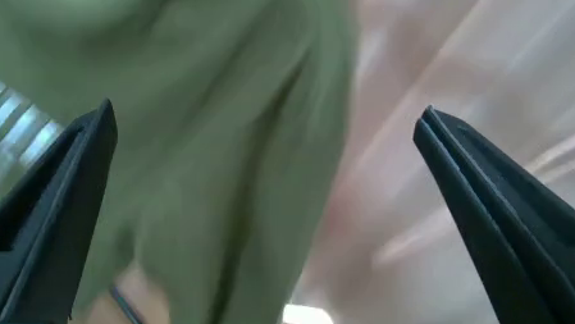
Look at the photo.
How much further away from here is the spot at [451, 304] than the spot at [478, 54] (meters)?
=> 0.291
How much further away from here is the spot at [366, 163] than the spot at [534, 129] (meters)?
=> 0.184
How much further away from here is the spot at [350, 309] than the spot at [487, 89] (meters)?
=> 0.459
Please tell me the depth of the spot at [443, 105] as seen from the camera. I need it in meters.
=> 0.691
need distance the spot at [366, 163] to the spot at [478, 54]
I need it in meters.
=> 0.287
